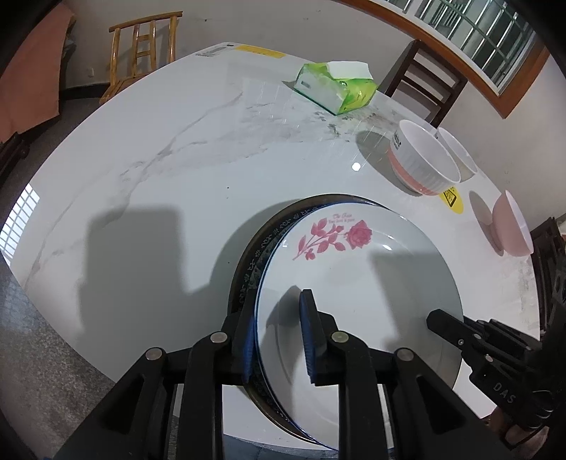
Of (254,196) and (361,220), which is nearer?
(361,220)

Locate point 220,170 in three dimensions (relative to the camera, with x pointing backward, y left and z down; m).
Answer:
(-0.195, 0.059, -0.066)

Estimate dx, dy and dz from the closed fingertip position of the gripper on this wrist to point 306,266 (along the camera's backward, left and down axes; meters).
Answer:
(-0.009, -0.016, -0.017)

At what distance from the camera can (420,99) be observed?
790 millimetres

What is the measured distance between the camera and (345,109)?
0.961ft

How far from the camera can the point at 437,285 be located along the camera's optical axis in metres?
0.150

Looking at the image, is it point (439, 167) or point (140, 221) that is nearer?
point (140, 221)

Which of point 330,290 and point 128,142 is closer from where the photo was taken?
point 330,290

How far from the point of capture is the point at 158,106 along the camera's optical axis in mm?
225

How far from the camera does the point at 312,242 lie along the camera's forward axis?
14.1 cm

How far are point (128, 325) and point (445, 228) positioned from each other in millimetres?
380

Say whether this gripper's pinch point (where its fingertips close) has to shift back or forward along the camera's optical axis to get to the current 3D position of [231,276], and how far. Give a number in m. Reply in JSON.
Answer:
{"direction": "forward", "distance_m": 0.025}

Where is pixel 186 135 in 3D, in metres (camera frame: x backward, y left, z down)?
(-0.208, 0.107, -0.117)

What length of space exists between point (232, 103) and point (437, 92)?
44.93 inches

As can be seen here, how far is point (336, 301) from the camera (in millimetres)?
147

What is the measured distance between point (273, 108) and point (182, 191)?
0.184 m

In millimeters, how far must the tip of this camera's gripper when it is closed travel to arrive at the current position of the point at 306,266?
26

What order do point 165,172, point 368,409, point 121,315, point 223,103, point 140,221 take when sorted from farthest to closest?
1. point 223,103
2. point 165,172
3. point 140,221
4. point 121,315
5. point 368,409

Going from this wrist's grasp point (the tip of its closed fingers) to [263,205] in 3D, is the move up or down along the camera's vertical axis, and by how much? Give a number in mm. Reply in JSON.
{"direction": "up", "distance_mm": 65}

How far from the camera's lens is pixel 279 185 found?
204 mm

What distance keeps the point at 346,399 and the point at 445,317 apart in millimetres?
134

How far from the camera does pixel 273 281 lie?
0.116 meters

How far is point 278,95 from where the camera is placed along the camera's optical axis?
291 mm

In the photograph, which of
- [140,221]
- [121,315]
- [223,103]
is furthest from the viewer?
[223,103]

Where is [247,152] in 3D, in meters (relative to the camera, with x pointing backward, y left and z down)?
(-0.214, 0.036, -0.092)

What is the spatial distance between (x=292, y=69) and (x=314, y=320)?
0.493m

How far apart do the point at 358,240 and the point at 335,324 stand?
8.6 centimetres
